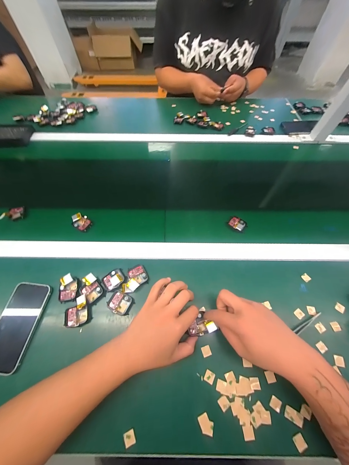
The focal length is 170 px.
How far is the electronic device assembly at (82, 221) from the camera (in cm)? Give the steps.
Opposite edges: (73, 214), (88, 229)
Actual size: about 5.2 cm
Size in the image = sqrt((88 - 73)^2 + (229 - 214)^2) = 21 px
Distance from the camera = focal length * actual size / size in the image = 170 * 5.2 / 21 = 42.1 cm
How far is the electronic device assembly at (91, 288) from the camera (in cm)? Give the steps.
Opposite edges: (82, 278), (98, 298)
Actual size: about 5.3 cm
Size in the image = sqrt((98 - 82)^2 + (298 - 278)^2) = 26 px
Distance from the camera = focal length * actual size / size in the image = 170 * 5.3 / 26 = 34.7 cm
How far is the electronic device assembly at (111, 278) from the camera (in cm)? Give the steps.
Opposite edges: (104, 287), (122, 273)
Actual size: about 4.8 cm
Size in the image = sqrt((122 - 104)^2 + (287 - 273)^2) = 23 px
Distance from the camera = focal length * actual size / size in the image = 170 * 4.8 / 23 = 35.5 cm
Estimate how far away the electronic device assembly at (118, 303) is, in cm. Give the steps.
Opposite edges: (125, 293), (114, 313)
Actual size: about 4.6 cm
Size in the image = sqrt((125 - 114)^2 + (313 - 293)^2) = 23 px
Distance from the camera = focal length * actual size / size in the image = 170 * 4.6 / 23 = 34.0 cm
